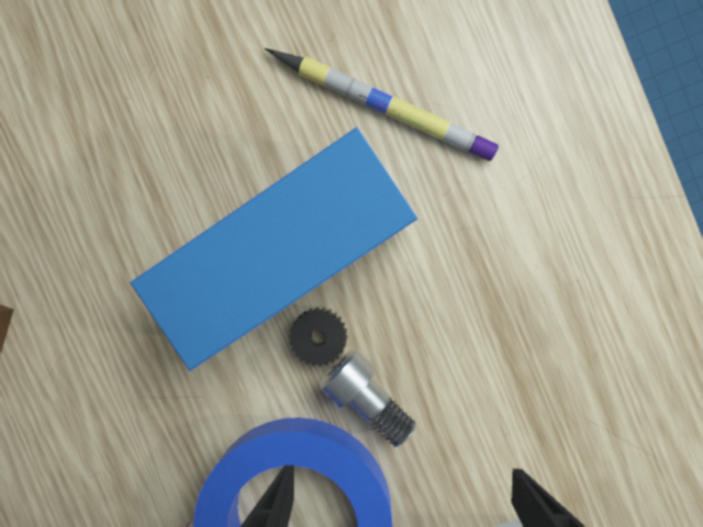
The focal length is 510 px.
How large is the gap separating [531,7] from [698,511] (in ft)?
1.03

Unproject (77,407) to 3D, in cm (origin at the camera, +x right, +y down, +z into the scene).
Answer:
(-17.2, 9.0, 32.1)

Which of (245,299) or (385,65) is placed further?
(385,65)

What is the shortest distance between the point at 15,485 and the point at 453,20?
394 mm

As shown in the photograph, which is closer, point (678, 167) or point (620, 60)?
point (620, 60)

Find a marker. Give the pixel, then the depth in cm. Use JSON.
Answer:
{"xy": [389, 104], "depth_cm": 29.3}

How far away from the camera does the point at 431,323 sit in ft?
1.01

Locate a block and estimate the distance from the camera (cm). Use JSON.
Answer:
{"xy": [274, 249], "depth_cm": 23.4}

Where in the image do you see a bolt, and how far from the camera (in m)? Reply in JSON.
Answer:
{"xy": [367, 396], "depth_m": 0.287}

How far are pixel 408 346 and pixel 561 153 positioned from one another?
0.15 m

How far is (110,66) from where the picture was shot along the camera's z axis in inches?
12.20

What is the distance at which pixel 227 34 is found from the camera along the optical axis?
0.31 m

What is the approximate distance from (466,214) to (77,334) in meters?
0.25

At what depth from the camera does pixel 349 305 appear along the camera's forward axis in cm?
31.0

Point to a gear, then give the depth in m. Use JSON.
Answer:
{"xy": [314, 348], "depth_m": 0.300}

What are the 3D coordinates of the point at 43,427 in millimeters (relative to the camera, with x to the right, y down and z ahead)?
(-194, 103, 322)

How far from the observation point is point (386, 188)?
0.23 metres

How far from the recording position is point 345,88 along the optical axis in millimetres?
294

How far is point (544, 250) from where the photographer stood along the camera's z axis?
30.4 centimetres

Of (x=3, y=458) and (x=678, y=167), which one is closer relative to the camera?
(x=3, y=458)

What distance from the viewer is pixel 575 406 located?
12.10 inches
